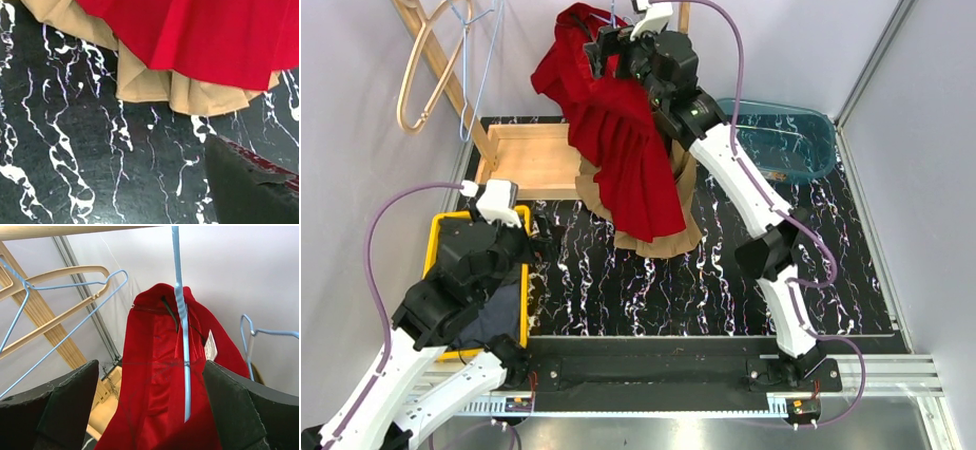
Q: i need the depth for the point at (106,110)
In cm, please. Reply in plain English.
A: 46.1 cm, roughly.
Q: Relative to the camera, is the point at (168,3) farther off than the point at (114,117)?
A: No.
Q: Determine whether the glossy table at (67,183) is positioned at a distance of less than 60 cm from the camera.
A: Yes.
